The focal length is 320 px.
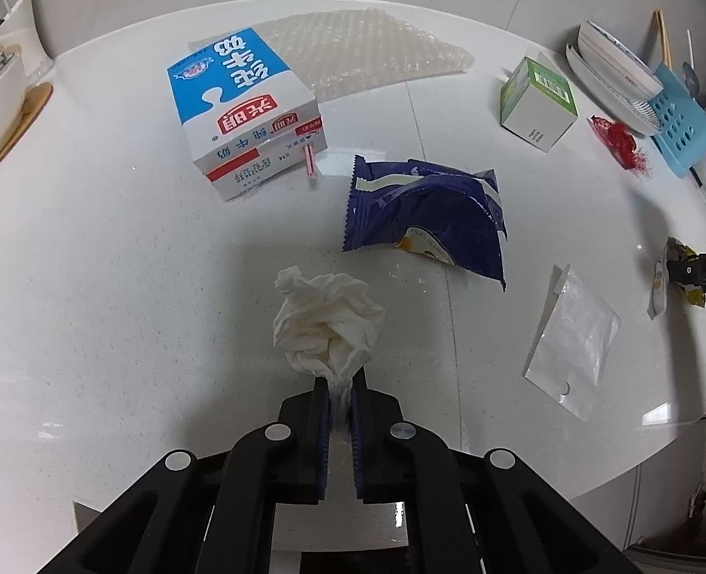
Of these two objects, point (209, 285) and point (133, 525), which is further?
point (209, 285)

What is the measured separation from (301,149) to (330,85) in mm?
97

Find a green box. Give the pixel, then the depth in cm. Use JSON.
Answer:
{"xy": [538, 102], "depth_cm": 18.0}

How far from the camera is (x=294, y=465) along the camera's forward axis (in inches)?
2.50

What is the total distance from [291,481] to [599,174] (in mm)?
331

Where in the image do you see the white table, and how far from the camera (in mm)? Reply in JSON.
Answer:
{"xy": [80, 277], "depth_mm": 138}

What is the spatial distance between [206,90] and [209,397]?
15.9 cm

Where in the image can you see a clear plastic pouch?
[574,339]

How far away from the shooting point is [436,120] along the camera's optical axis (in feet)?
0.68

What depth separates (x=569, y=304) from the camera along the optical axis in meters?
0.16

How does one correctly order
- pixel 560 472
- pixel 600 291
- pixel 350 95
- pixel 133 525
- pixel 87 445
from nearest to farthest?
1. pixel 133 525
2. pixel 87 445
3. pixel 560 472
4. pixel 600 291
5. pixel 350 95

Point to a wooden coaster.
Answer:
(15,142)

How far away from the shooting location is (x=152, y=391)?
0.12m

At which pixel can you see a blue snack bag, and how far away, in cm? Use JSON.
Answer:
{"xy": [426, 213], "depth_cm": 13.3}

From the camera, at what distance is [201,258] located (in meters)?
0.15

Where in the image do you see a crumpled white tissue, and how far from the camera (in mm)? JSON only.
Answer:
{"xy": [327, 321], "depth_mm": 104}

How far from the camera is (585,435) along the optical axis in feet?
0.45

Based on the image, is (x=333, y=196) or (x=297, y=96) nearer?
(x=297, y=96)

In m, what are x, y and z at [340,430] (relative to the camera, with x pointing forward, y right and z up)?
(0.114, -0.004, -0.055)

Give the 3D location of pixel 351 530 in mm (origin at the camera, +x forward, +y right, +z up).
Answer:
(113, 1, -108)

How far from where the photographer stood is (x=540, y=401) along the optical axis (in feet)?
0.47

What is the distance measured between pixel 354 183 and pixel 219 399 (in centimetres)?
12.0

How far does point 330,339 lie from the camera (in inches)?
4.14
